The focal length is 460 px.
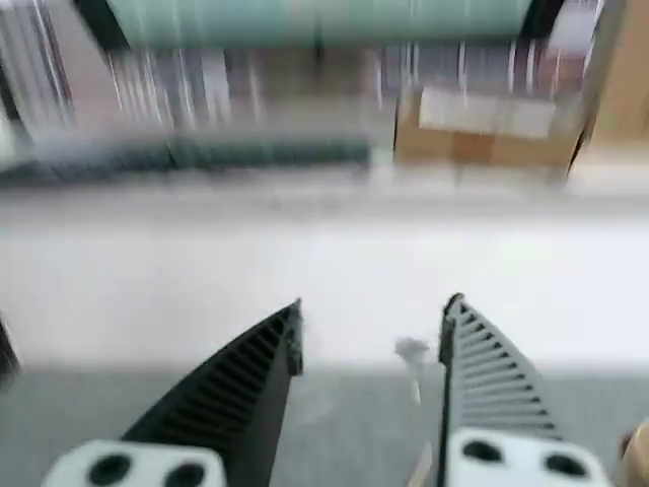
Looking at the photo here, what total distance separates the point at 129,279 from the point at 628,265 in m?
0.627

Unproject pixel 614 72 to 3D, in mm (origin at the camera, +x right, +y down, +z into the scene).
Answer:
(315, -184, 498)

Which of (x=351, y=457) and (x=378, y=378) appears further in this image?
(x=378, y=378)

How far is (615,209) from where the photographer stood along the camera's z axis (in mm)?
519

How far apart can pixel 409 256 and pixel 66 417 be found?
465 mm

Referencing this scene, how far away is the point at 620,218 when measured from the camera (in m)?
0.523

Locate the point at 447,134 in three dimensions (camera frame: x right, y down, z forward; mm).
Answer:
(134, -117, 500)

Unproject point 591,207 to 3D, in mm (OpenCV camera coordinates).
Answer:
(302, -39, 521)

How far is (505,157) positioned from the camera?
1.618 ft

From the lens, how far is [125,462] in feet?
0.246

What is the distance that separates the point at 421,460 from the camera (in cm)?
49.4

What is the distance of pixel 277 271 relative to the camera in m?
0.590

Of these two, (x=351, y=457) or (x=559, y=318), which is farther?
(x=559, y=318)

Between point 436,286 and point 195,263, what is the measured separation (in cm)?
31.2

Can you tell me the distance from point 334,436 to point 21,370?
0.452 m

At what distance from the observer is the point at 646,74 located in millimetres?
493

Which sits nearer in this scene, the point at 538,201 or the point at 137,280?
the point at 538,201

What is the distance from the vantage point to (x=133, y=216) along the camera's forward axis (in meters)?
0.570

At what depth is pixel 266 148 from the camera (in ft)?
1.738

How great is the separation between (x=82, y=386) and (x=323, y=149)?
0.446 metres

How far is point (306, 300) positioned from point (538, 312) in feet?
0.982
